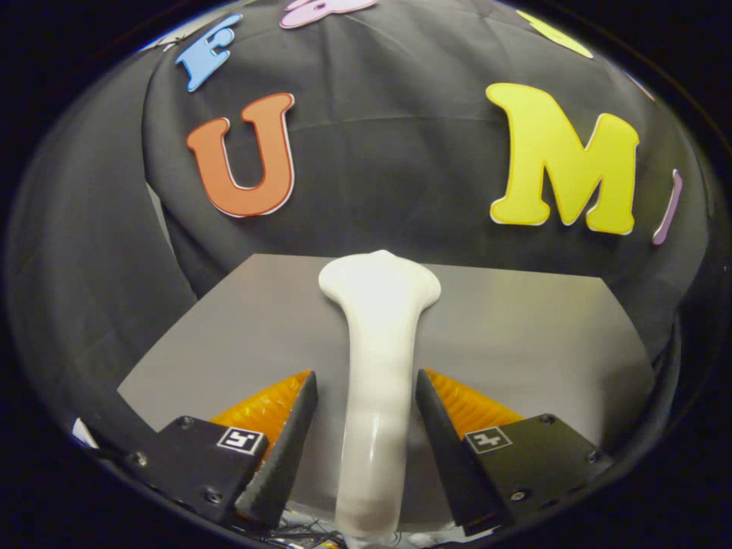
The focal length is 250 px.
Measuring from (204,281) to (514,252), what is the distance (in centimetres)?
78.9

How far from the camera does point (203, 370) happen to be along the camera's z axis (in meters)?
0.144

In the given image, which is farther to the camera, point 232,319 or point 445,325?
point 232,319

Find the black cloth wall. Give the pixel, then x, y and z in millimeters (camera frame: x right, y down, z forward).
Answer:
(394, 152), at (48, -240, 371)

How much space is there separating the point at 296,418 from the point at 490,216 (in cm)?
46.3

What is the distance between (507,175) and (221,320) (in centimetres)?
49.6

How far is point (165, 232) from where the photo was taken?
0.488m

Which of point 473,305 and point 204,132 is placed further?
point 204,132

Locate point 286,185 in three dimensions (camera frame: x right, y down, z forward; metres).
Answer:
(-0.152, -0.194, 0.423)

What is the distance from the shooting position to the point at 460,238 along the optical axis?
1.470ft

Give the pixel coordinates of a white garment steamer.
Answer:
(375, 358)

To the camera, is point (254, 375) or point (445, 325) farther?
point (445, 325)

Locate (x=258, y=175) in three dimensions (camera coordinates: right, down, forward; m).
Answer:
(-0.215, -0.227, 0.420)

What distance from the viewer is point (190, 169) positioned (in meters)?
0.396

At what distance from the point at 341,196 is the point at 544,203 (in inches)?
15.58

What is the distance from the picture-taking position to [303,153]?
0.389m

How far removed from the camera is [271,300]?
22.8 centimetres

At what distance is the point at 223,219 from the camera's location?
0.475 m

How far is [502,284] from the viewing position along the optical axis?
0.710ft

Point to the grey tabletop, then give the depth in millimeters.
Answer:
(524, 343), 148 millimeters
